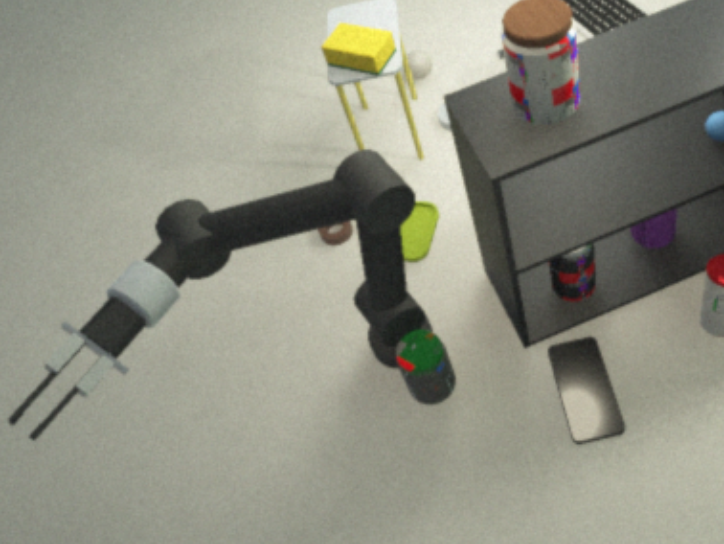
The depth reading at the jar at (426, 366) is 1095 millimetres.
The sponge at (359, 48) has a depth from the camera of 1245 millimetres.
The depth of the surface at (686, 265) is 1180 millimetres.
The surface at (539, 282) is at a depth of 1229 millimetres.
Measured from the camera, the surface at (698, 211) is 1226 millimetres away.
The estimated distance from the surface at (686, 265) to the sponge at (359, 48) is 595 millimetres.
